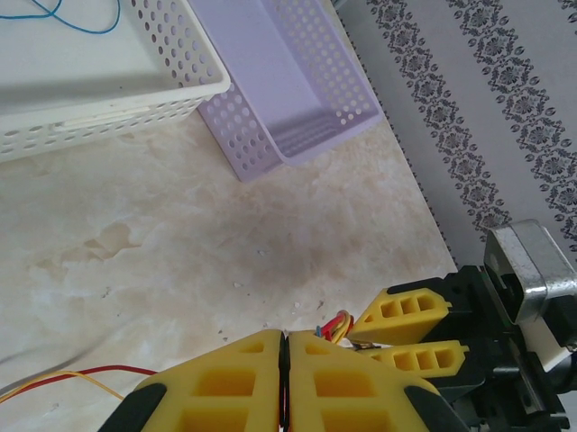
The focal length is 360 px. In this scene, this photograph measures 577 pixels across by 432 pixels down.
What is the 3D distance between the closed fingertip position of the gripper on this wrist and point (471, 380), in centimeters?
14.8

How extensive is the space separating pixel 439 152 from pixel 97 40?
0.644 m

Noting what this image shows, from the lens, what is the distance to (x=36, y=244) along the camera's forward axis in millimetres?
268

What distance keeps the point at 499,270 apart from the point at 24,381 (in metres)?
0.306

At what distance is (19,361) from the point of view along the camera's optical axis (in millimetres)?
240

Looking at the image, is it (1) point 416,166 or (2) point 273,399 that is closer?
(2) point 273,399

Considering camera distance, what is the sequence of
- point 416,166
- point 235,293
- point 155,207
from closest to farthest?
1. point 155,207
2. point 235,293
3. point 416,166

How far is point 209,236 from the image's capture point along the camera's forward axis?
367 millimetres

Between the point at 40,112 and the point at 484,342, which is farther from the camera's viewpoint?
the point at 40,112

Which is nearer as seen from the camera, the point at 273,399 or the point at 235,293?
the point at 273,399

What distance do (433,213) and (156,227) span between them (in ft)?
2.073

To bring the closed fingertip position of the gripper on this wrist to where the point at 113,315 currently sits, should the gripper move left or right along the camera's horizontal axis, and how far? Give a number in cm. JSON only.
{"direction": "left", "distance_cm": 13.8}

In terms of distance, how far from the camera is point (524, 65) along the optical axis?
0.607 m

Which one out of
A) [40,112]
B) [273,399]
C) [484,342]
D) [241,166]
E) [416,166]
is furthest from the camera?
[416,166]

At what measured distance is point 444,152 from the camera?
731 mm

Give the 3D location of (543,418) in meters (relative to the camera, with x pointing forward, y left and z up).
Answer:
(0.183, -0.136, -0.104)

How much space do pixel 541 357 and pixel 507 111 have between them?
0.588 metres

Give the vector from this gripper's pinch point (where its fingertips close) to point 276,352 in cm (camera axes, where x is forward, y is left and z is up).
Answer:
(-1.7, 0.2, 0.5)

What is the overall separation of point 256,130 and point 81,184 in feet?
0.551

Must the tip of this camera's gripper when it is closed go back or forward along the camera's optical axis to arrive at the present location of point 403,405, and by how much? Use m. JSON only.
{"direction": "back", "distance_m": 0.036}

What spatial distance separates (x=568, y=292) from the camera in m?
0.160

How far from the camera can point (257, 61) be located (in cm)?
50.8

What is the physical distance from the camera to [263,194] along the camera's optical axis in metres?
0.434

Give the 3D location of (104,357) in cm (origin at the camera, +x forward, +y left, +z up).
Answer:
(27.2, 13.8, -10.7)

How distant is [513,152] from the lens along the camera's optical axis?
25.58 inches

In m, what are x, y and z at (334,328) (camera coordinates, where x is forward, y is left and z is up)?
(0.213, -0.031, -0.066)

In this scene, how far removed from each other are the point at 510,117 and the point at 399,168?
214 millimetres
